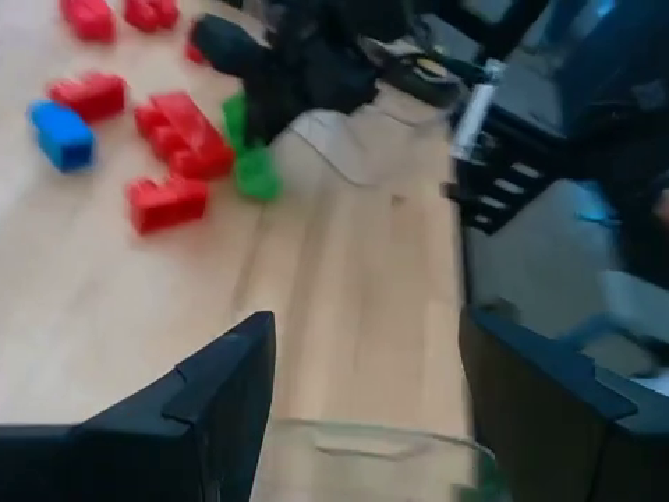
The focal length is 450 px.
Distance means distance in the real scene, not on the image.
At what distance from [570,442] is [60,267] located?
0.36 m

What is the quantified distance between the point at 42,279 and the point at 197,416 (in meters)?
0.32

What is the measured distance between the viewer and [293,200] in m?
0.48

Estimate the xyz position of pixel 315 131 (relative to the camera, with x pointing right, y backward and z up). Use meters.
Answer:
(-0.024, -0.567, 0.149)

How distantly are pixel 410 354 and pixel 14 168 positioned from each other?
379 mm

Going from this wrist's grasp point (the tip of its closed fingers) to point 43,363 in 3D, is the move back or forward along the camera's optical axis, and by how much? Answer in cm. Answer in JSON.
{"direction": "forward", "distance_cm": 18.0}

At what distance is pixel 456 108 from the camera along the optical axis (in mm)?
757

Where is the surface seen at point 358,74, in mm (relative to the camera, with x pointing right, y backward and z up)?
(20, -371, 144)

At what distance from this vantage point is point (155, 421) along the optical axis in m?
0.06

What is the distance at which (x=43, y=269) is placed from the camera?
32.4cm

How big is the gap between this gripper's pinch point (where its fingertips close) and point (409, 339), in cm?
33.9

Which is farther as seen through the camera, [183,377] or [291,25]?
[291,25]

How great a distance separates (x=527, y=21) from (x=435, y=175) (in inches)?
8.61

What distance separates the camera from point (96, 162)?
15.73 inches

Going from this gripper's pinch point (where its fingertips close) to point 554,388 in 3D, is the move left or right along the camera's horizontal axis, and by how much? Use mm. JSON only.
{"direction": "right", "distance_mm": 26}

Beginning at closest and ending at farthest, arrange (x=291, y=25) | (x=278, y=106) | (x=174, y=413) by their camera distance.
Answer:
(x=174, y=413) < (x=291, y=25) < (x=278, y=106)

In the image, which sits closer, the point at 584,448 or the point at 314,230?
the point at 584,448

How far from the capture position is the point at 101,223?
366 millimetres

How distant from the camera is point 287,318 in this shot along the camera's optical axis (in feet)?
1.28

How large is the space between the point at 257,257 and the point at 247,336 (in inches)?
13.11

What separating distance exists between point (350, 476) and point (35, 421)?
21.6cm

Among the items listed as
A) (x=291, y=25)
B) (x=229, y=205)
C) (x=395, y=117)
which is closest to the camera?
(x=291, y=25)

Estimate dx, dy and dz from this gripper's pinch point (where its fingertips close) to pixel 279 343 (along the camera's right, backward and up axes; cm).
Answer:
(-5.2, -26.3, -5.7)

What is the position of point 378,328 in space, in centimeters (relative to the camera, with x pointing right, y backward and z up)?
(4.1, -42.8, -7.3)

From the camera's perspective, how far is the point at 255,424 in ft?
0.29

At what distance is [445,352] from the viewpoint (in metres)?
0.45

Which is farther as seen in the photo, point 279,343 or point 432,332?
point 432,332
